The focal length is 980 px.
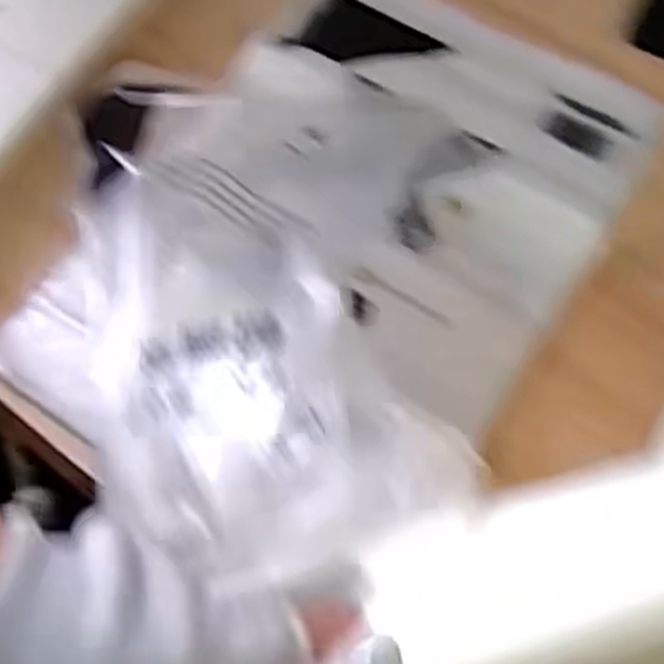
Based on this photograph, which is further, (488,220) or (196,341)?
(488,220)

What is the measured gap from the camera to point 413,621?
1.469 feet

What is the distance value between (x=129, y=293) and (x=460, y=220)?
234mm

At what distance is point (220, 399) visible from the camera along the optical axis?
1.560 ft

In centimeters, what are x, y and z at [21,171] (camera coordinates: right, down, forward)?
(-21.9, -11.4, 66.4)

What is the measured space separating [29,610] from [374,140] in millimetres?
434

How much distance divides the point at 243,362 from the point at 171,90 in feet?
0.867

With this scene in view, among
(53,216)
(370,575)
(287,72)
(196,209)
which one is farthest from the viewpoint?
(287,72)

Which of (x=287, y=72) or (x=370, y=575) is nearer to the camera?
(x=370, y=575)

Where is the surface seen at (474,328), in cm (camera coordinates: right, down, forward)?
(9.2, -0.3, 67.2)

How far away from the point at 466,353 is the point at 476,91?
21.5 centimetres

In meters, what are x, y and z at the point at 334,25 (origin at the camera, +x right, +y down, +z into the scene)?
(0.001, -0.243, 0.779)

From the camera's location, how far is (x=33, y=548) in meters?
0.386

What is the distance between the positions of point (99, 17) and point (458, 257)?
12.21 inches

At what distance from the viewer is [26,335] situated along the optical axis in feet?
2.002

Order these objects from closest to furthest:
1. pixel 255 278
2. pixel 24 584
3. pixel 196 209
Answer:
pixel 24 584
pixel 255 278
pixel 196 209

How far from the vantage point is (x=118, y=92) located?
2.173 feet

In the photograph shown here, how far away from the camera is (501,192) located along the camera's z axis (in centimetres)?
71.2

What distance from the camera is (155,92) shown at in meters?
0.650

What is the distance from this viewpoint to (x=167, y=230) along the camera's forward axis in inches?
22.55

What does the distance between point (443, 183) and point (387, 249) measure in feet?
0.223

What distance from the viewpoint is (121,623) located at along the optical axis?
14.80 inches
